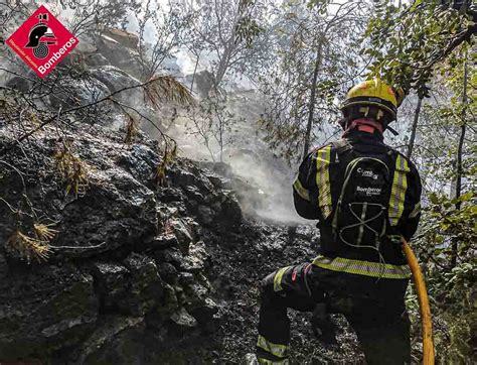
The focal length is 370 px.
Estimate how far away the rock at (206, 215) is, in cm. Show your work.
Endpoints: (205, 205), (205, 224)
Real size ≈ 29.5 cm
Apparent size = 224 - 205 = 19 px
Depth = focal length × real size / apparent size = 370 × 29.5 / 19 = 574.5 cm
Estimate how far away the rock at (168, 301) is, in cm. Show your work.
Endpoints: (170, 285), (162, 315)
Real size ≈ 32.4 cm
Apparent size = √((170 - 162)² + (315 - 285)²) = 31 px
Depth = focal length × real size / apparent size = 370 × 32.4 / 31 = 386.7 cm
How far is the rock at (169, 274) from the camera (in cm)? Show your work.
Endpoints: (161, 262), (176, 283)
Real size ≈ 27.6 cm
Apparent size = √((176 - 161)² + (283 - 262)²) = 26 px
Depth = focal length × real size / apparent size = 370 × 27.6 / 26 = 392.8 cm
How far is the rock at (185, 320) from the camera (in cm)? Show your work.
Endpoints: (175, 311), (192, 328)
Real size ≈ 25.7 cm
Apparent size = √((192 - 175)² + (328 - 311)²) = 24 px
Depth = focal length × real size / apparent size = 370 × 25.7 / 24 = 396.2 cm
